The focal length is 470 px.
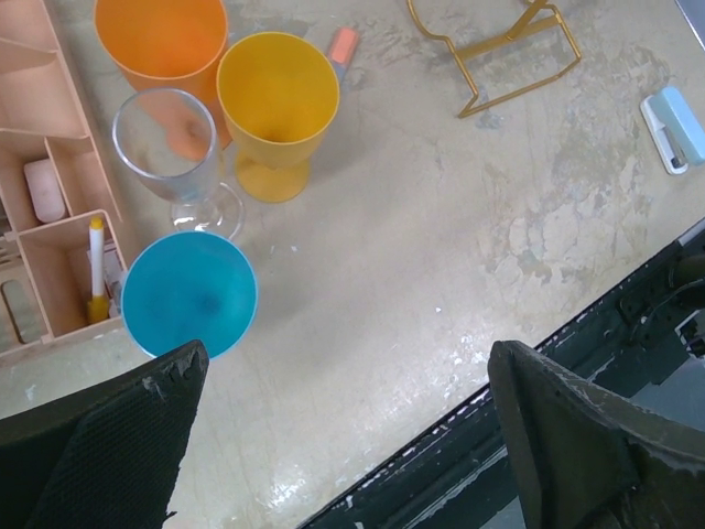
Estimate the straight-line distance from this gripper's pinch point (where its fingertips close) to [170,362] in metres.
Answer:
0.054

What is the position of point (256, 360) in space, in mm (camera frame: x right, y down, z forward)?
(-93, 94, 467)

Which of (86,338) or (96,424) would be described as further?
(86,338)

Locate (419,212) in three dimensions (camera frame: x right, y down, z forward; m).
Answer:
(0.074, -0.057, 0.516)

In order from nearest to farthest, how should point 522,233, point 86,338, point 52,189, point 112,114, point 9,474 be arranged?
point 9,474 → point 52,189 → point 86,338 → point 112,114 → point 522,233

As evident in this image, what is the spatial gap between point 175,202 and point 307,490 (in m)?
0.305

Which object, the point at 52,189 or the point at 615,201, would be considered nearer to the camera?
the point at 52,189

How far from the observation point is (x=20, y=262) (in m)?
0.428

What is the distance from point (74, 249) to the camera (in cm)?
43.3

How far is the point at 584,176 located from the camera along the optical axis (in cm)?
56.0

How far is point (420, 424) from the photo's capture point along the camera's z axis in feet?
1.600

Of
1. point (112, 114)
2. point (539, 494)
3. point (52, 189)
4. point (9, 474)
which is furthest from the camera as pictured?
point (112, 114)

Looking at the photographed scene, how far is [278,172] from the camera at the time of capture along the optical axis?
489mm

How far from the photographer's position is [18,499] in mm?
74

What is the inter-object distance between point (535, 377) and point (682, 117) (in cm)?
59.2

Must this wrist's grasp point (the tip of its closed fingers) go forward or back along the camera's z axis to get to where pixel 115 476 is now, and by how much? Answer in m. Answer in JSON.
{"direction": "back", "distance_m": 0.049}

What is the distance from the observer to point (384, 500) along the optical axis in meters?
0.468

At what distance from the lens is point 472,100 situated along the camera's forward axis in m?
0.527

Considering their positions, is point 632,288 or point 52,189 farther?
point 632,288

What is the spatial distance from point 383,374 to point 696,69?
592 millimetres

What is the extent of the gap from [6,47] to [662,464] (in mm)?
514

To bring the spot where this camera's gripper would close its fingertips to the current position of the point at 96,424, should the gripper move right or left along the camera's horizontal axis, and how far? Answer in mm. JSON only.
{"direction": "left", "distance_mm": 51}

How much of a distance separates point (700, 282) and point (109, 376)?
611mm

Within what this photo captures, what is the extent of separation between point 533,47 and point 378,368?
429 mm

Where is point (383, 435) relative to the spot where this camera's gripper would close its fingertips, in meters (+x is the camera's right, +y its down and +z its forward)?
(0.031, 0.148, 0.332)

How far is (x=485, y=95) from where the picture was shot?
548 mm

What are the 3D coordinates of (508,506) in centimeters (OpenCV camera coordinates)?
(16.5, 25.6, 48.6)
